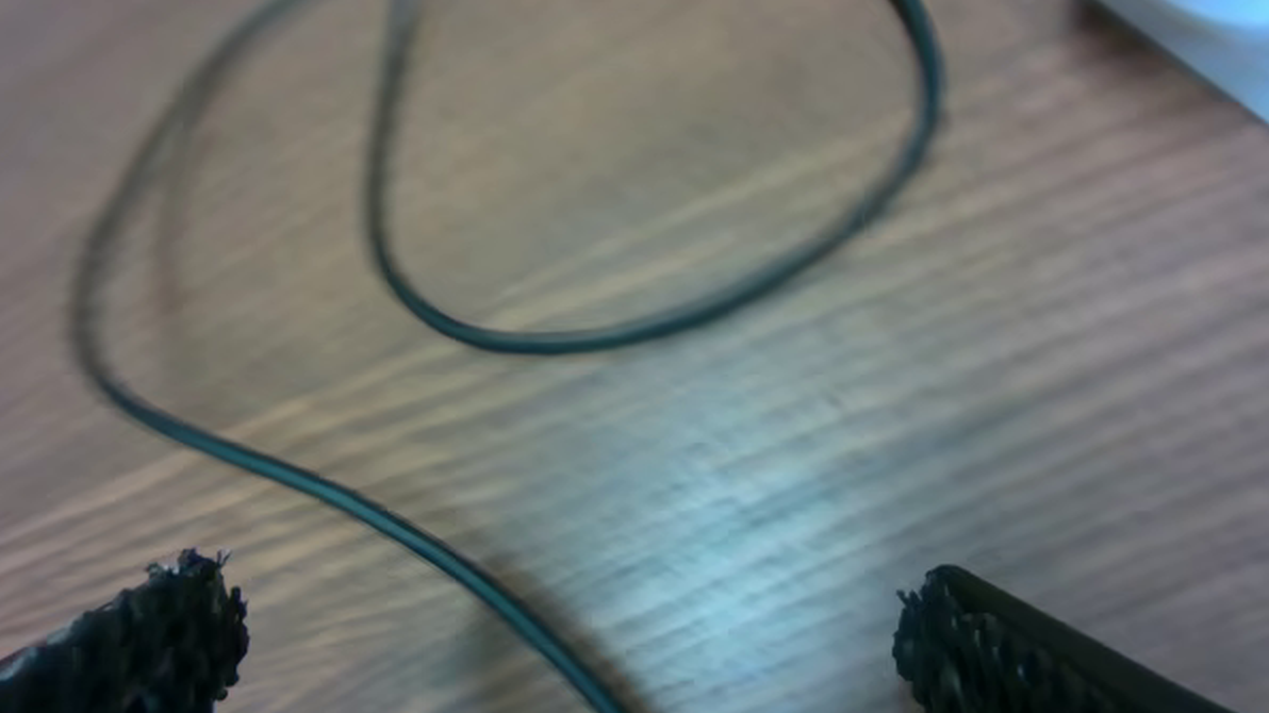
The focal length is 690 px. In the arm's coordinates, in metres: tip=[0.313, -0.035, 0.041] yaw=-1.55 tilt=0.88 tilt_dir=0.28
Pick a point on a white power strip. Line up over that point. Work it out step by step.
White power strip: at (1233, 60)
Spot straight below the gripper: (657, 615)
Offset right in the picture ≈ 0.120 m
Offset up in the picture ≈ 0.101 m
Picture right, in the arm's axes = (cos(yaw), sin(yaw)) = (cos(-1.55), sin(-1.55)) = (0.021, -1.000)
Picture up, in the arm's axes = (-sin(yaw), cos(yaw)) = (1.000, 0.021)
Move = offset right × picture right + offset up × picture up = 0.120 × (0.021, -1.000) + 0.101 × (1.000, 0.021) = (0.104, -0.118) m
Goal = tip + move = (0.313, -0.035) + (0.104, -0.118) = (0.417, -0.153) m
Distance to move = √(0.104² + (-0.118)²) = 0.157 m
Lined up to begin with (within 0.02 m)? 0.157 ≥ 0.02, so no
